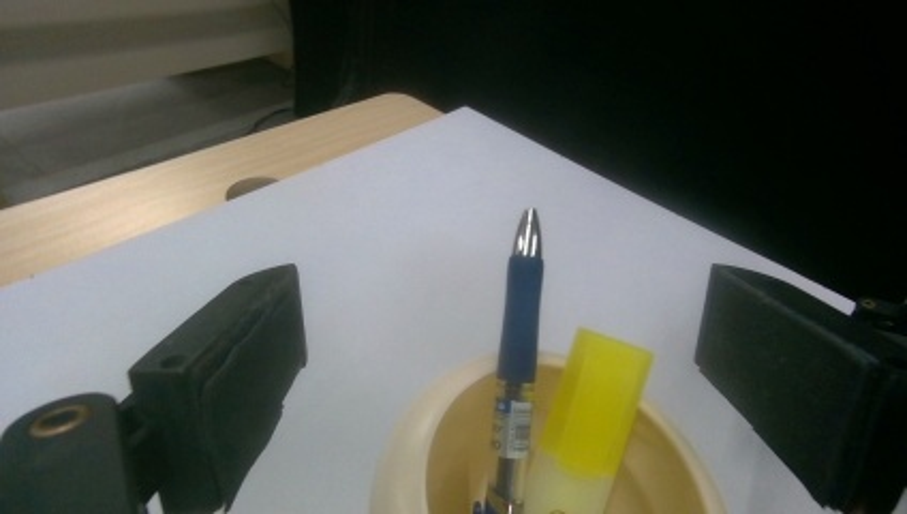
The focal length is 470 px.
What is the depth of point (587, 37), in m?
0.81
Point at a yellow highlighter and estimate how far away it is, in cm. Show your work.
Pixel: (578, 455)
Edge pixels: (549, 418), (626, 445)
Size in pixels = √((626 − 549)² + (445 − 418)²) = 82 px
True size ≈ 2.3 cm
Depth = focal length × true size ÷ size in pixels = 470 × 2.3 ÷ 82 = 13.2 cm
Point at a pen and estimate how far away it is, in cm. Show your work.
Pixel: (518, 356)
Edge pixels: (500, 360), (536, 363)
Size in pixels = √((536 − 500)² + (363 − 360)²) = 36 px
True size ≈ 1.1 cm
Depth = focal length × true size ÷ size in pixels = 470 × 1.1 ÷ 36 = 14.4 cm
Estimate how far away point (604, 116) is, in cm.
83.4
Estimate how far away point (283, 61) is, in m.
2.01
